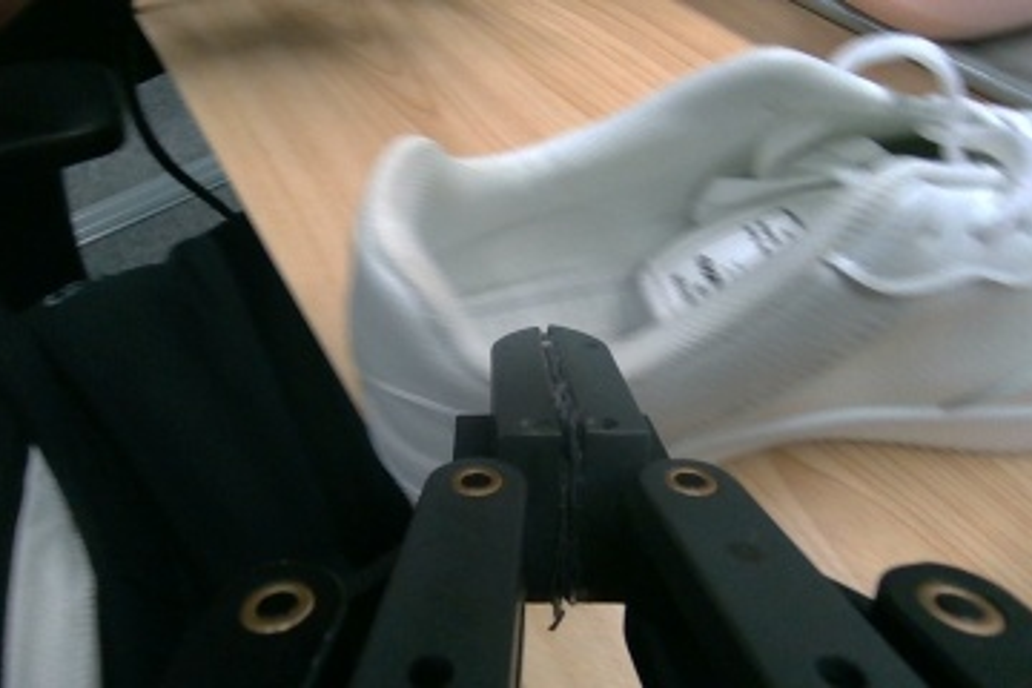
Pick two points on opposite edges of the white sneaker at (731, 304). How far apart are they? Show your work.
True size ≈ 9.7 cm
Endpoints: (714, 65), (743, 451)
Size in the image = √((743 - 714)² + (451 - 65)²) = 387 px
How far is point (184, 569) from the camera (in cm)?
24.2
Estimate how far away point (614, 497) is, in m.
0.080
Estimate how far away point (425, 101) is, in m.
0.304
